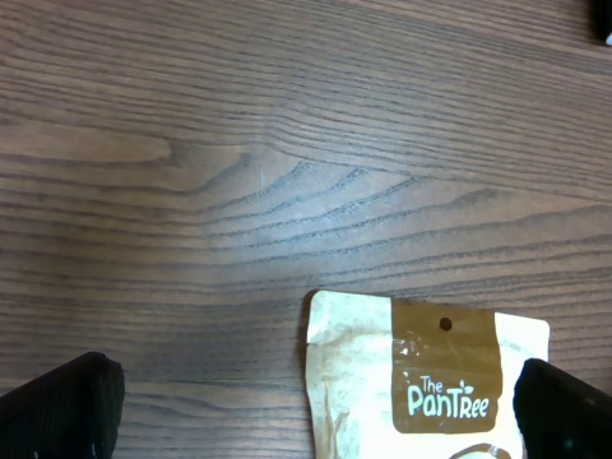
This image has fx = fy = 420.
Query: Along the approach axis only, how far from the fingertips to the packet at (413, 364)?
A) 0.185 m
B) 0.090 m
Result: B)
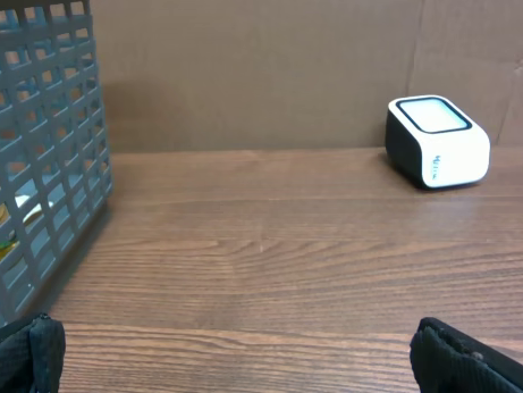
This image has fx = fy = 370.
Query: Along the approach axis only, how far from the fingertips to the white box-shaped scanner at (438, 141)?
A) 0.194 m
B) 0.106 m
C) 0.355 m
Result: C)
